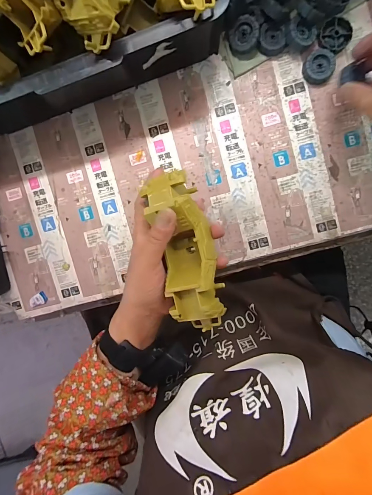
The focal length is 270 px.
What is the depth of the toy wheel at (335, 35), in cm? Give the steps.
Opposite edges: (342, 16), (323, 48)
Physical span ≈ 4.8 cm
Span in the image = √((342 − 323)² + (48 − 16)²) = 37 px
Depth = focal length × physical span / span in the image = 270 × 4.8 / 37 = 35.0 cm
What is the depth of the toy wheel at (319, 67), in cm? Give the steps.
Opposite edges: (319, 48), (319, 85)
Physical span ≈ 5.0 cm
Span in the image = 85 − 48 = 37 px
Depth = focal length × physical span / span in the image = 270 × 5.0 / 37 = 36.5 cm
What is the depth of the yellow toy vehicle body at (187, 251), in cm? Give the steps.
Opposite edges: (164, 172), (204, 332)
Physical span ≈ 18.1 cm
Span in the image = √((204 − 164)² + (332 − 172)²) = 165 px
Depth = focal length × physical span / span in the image = 270 × 18.1 / 165 = 29.6 cm
